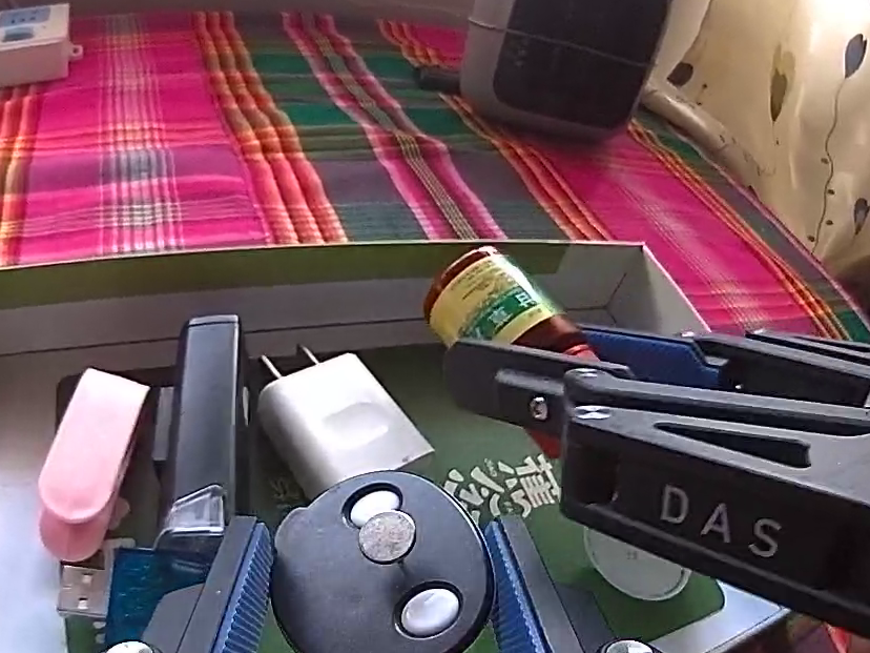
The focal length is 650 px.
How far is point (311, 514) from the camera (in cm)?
11.9
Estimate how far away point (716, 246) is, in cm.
33.6
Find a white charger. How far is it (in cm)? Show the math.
Pixel: (330, 416)
Edge pixels: (278, 452), (379, 384)
Size in pixels = sqrt((379 - 278)^2 + (452 - 384)^2) = 122 px
Physical size: about 3.4 cm
Depth = focal length * physical size / size in pixels = 650 * 3.4 / 122 = 18.1 cm
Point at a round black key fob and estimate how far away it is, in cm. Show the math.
Pixel: (382, 573)
Edge pixels: (285, 636), (474, 526)
Size in pixels = sqrt((474 - 285)^2 + (636 - 526)^2) = 219 px
Physical size: about 3.9 cm
Depth = focal length * physical size / size in pixels = 650 * 3.9 / 219 = 11.6 cm
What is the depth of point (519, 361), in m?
0.150
